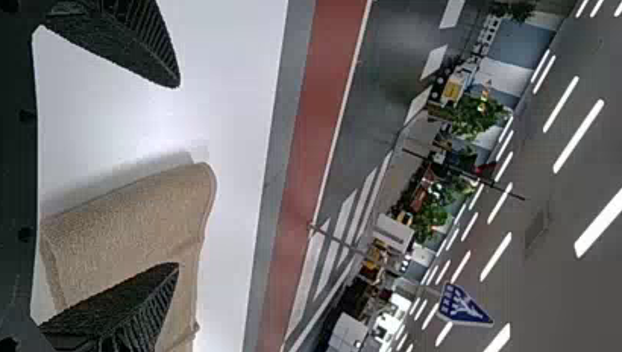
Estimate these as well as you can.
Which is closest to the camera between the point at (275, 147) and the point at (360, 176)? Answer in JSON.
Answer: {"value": "point at (275, 147)"}
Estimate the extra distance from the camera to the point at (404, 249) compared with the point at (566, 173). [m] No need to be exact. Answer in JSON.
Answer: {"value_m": 2.8}
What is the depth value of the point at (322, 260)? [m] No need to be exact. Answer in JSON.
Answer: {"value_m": 5.2}
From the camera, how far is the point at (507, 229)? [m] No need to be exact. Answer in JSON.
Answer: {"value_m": 6.7}
